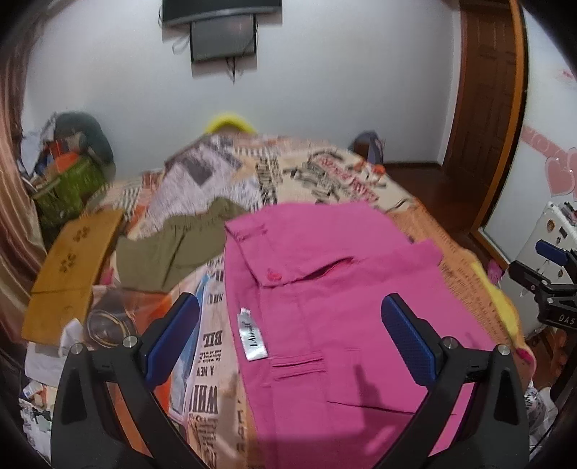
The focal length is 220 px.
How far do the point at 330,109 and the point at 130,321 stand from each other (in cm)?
163.1

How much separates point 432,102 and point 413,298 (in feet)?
7.058

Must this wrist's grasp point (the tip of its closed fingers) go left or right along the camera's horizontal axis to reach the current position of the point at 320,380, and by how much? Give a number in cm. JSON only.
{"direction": "right", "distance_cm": 2.6}

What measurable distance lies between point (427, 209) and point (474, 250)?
48.9cm

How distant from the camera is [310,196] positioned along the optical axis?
1.529ft

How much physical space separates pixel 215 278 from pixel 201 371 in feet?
0.425

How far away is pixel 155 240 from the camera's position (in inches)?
17.06

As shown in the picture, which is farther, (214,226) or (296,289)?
(214,226)

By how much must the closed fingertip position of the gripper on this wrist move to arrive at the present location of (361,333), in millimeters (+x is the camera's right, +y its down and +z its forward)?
(73, 66, 67)

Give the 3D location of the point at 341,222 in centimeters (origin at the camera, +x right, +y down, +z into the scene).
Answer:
(9.0, -1.9, 38.0)

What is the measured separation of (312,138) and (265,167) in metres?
1.052

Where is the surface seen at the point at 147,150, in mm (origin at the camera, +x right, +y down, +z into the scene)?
(-984, -569, 1226)

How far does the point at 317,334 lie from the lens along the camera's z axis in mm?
198

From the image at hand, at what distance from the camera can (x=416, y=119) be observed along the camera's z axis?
159.0cm

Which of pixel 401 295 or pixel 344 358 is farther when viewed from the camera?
pixel 401 295

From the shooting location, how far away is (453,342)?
0.204 ft

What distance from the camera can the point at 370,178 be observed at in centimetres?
55.3

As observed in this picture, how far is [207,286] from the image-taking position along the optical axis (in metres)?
0.275

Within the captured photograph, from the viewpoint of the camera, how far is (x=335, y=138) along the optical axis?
156.9 centimetres

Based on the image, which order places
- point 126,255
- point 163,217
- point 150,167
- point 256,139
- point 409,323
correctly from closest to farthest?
point 409,323
point 126,255
point 163,217
point 256,139
point 150,167

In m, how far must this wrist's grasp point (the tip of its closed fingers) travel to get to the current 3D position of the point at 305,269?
0.148

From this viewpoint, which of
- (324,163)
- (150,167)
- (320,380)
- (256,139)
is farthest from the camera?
(150,167)

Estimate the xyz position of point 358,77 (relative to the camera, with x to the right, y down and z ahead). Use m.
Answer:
(0.502, -1.134, 1.269)

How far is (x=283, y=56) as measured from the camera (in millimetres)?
1087

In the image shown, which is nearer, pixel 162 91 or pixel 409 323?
pixel 409 323

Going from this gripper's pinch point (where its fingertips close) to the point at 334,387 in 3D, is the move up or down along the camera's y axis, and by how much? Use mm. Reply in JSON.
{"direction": "down", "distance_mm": 93}

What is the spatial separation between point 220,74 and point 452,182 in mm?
2224
